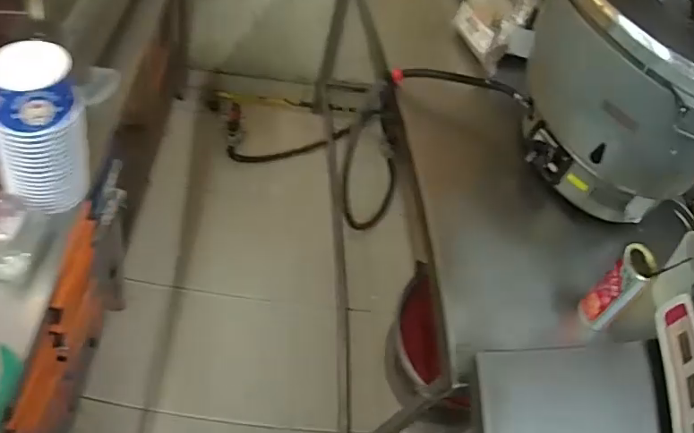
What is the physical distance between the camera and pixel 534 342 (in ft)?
2.572

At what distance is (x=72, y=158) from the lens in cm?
70.3

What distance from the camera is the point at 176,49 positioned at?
5.886 ft

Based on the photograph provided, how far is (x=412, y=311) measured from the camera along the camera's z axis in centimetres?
151.6

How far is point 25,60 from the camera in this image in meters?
0.573

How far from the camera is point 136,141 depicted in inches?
64.15
